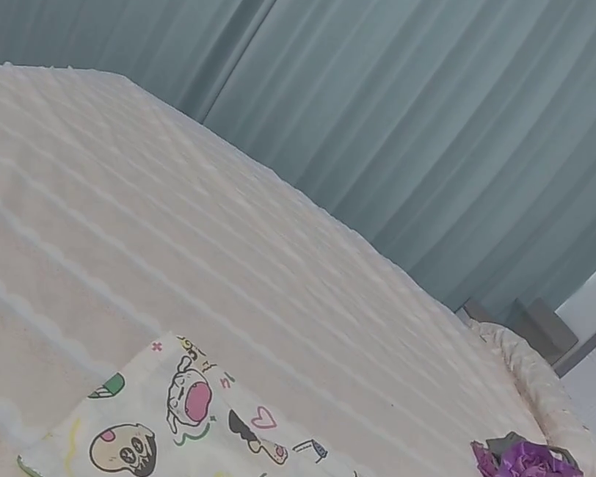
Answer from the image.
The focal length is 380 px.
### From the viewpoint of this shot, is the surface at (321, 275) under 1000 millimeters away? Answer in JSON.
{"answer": true}

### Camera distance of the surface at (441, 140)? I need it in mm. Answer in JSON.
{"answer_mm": 1421}

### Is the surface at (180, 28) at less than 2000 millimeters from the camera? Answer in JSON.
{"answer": true}

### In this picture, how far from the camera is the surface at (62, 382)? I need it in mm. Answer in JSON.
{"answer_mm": 204}

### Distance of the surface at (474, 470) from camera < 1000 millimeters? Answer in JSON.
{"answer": true}

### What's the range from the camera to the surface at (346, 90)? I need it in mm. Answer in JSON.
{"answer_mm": 1381}

